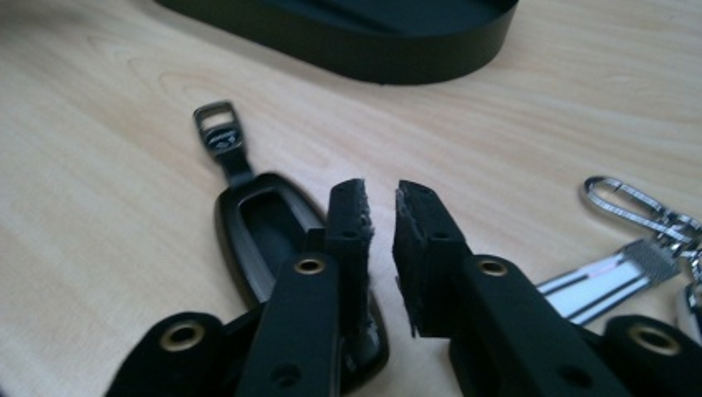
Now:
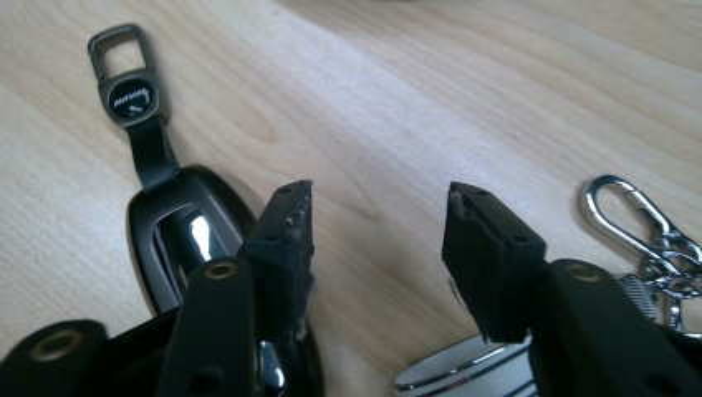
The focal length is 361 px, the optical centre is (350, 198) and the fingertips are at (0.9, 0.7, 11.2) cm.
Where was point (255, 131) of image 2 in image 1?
[312, 161]
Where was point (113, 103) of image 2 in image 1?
[208, 141]
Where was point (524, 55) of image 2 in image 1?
[508, 111]
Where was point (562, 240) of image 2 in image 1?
[574, 225]
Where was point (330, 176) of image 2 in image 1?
[373, 188]
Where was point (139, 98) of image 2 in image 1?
[228, 137]
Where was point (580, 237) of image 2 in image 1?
[590, 222]
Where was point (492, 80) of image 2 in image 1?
[488, 126]
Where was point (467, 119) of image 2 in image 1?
[475, 149]
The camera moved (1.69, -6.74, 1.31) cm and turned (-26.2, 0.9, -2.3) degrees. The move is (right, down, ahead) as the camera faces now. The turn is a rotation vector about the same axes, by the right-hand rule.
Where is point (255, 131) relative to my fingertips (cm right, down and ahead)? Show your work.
In image 1: (312, 161)
Lens distortion: small
Without the rotation = (312, 161) rotated by (26.2, -0.9, 2.3) degrees = (305, -30)
Shift in y = -30 - 131 = -161 px
Pixels from centre = -30 - 198 = -228 px
Depth = (focal length * move down - pixels from centre * move ahead) / shift = (361 * (-6.74) - (-228) * 1.31) / (-161) = (-2433.14 - (-298.68)) / (-161) = -2134.46 / (-161) = 13.3 cm
Right of the camera = (x - centre x) * depth / focal length = (255 - 350) * 13.3 / 361 = -3.5 cm
Down from the camera = (y - centre y) * depth / focal length = (131 - 198) * 13.3 / 361 = -2.5 cm
From the fingertips = (right, down, depth) - fingertips = (-3.5, -2.5, 13.3) - (0.9, 0.7, 11.2) = (-4.4, -3.2, 2.1) cm
Between the fingers? no
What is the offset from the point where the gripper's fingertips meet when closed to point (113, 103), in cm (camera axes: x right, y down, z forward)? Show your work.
In image 1: (208, 141)
Lens distortion: small
Without the rotation = (208, 141) rotated by (26.2, -0.9, 2.3) degrees = (177, -66)
Shift in y = -66 - 103 = -169 px
Pixels from centre = -66 - 198 = -264 px
Depth = (focal length * move down - pixels from centre * move ahead) / shift = (361 * (-6.74) - (-264) * 1.31) / (-169) = (-2433.14 - (-345.84)) / (-169) = -2087.3 / (-169) = 12.4 cm
Right of the camera = (x - centre x) * depth / focal length = (113 - 350) * 12.4 / 361 = -8.1 cm
Down from the camera = (y - centre y) * depth / focal length = (103 - 198) * 12.4 / 361 = -3.3 cm
From the fingertips = (right, down, depth) - fingertips = (-8.1, -3.3, 12.4) - (0.9, 0.7, 11.2) = (-9.0, -4.0, 1.2) cm
Between the fingers? no
